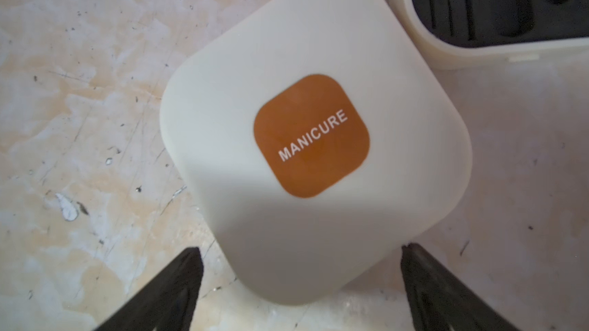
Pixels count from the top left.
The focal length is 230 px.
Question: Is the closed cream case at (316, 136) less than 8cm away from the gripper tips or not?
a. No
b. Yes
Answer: b.

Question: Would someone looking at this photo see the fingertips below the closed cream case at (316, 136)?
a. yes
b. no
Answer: a.

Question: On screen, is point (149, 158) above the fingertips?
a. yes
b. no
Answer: a.

